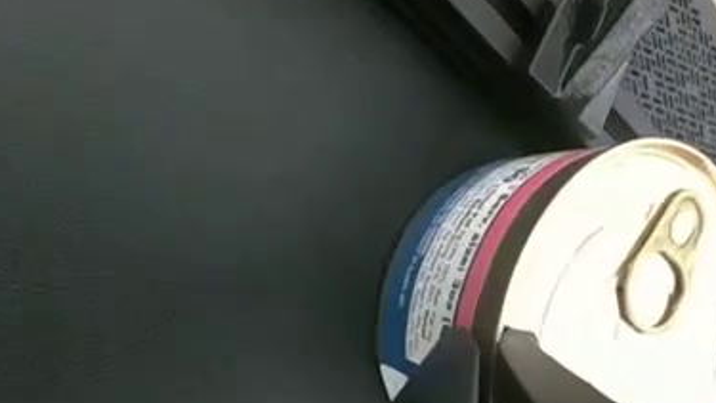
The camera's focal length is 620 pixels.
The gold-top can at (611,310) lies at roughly 4.8 in from the camera.
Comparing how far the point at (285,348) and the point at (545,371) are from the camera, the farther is the point at (285,348).
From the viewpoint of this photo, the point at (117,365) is 4.5 in away.
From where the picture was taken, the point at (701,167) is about 5.2 in away.
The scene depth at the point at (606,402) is 2.8 in.
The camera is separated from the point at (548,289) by 4.4 in.
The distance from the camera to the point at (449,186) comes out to 5.6 in.
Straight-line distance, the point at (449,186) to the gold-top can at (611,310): 1.8 in.
